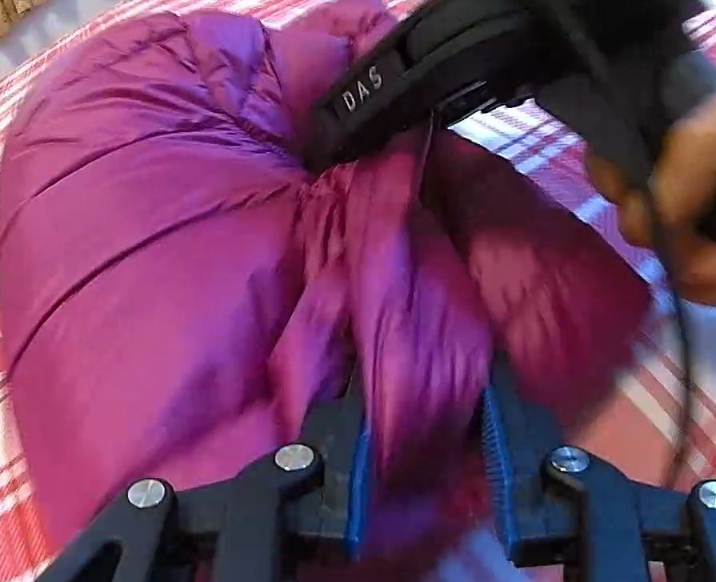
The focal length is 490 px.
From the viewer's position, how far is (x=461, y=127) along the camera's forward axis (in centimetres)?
26.7

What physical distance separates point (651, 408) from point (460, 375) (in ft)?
0.262

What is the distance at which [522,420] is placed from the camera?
9.1cm

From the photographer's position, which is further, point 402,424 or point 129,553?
point 402,424

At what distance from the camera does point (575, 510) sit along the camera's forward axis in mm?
68

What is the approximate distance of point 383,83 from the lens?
0.131 m

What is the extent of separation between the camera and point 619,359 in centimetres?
14.5

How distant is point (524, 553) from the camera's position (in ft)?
0.221

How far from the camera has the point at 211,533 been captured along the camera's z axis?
0.234ft

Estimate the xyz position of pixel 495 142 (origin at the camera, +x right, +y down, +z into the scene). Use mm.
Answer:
(73, -79, 251)

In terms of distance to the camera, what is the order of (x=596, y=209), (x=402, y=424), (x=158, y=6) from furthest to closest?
1. (x=158, y=6)
2. (x=596, y=209)
3. (x=402, y=424)

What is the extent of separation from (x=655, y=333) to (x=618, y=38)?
4.01 inches

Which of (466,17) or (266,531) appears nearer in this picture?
(266,531)

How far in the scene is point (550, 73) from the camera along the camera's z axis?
11.9cm

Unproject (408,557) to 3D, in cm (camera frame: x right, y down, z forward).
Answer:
(1.2, 7.9, 13.2)

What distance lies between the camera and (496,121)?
0.264 metres

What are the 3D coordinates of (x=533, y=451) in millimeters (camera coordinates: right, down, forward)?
(30, 29, 83)

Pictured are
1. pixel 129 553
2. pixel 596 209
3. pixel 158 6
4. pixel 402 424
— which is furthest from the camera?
pixel 158 6

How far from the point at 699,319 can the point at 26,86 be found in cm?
108.6

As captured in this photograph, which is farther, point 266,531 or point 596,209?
point 596,209

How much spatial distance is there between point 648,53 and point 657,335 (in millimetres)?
97

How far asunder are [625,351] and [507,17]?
110 mm

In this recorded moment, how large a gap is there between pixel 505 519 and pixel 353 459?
28 millimetres
